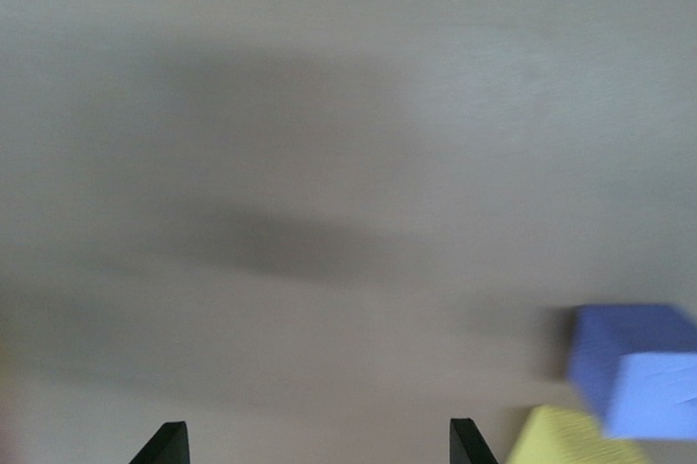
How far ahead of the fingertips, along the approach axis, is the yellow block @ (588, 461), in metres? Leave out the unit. 0.113
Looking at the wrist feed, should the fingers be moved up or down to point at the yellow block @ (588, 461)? down
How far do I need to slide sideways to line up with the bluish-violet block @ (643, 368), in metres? 0.180 to the right
